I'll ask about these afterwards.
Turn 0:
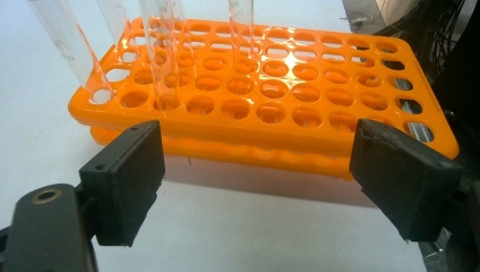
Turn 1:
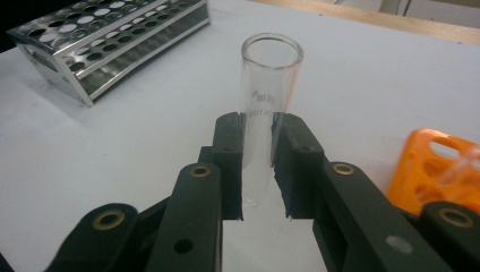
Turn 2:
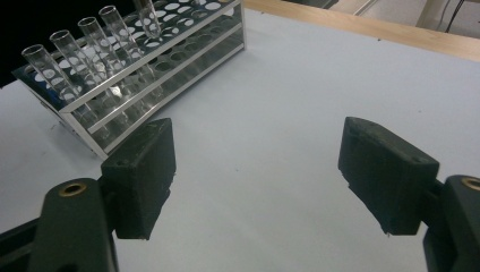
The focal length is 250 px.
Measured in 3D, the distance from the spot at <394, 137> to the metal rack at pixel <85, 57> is 0.234 m.
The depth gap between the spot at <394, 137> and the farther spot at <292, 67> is 0.242 m.
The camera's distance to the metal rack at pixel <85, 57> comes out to 0.210 m.
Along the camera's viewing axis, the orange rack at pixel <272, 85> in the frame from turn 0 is 0.174 m out.
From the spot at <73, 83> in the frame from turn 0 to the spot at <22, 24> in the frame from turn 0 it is 0.149 m.
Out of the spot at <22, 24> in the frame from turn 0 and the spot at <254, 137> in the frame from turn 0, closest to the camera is the spot at <254, 137> in the frame from turn 0.
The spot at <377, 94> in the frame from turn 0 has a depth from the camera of 0.168 m.
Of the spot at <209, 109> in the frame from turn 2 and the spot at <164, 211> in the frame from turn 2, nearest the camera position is the spot at <164, 211> in the frame from turn 2.
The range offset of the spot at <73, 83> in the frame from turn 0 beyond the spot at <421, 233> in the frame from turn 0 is 0.171 m.
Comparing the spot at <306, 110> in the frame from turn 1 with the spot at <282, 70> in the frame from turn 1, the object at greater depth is the spot at <306, 110> in the frame from turn 1.
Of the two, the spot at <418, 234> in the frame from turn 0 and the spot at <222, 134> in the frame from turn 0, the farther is the spot at <222, 134> in the frame from turn 0.
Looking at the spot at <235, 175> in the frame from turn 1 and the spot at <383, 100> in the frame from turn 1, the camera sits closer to the spot at <235, 175> in the frame from turn 1.
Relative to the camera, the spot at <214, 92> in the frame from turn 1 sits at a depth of 0.304 m.
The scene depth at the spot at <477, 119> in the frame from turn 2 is 0.239 m.
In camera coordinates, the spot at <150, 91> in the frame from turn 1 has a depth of 0.313 m.
